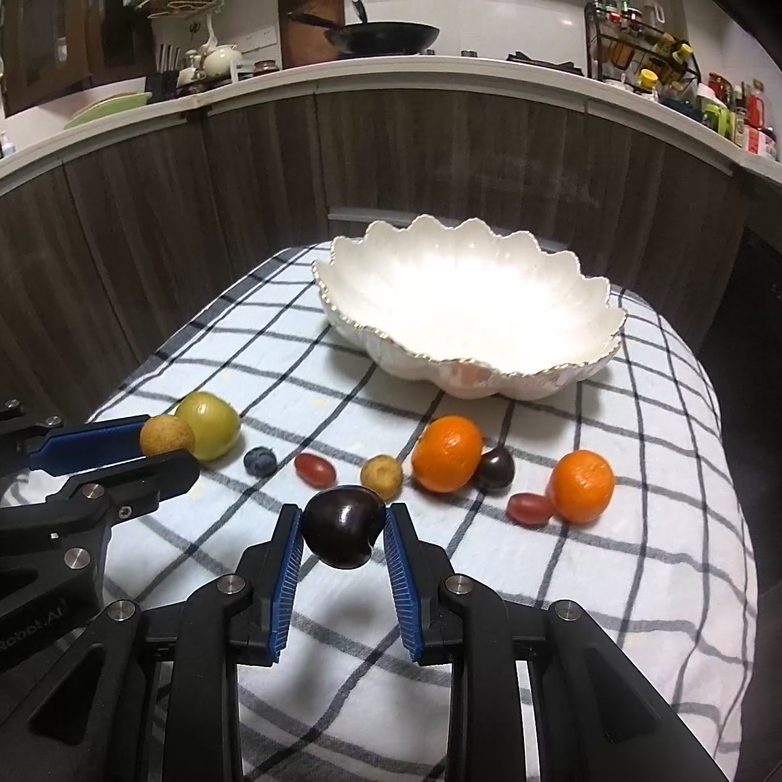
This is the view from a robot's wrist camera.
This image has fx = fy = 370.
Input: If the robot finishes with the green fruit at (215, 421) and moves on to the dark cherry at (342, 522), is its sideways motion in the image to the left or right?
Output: Right
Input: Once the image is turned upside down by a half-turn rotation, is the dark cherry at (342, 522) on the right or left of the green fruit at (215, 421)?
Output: Left
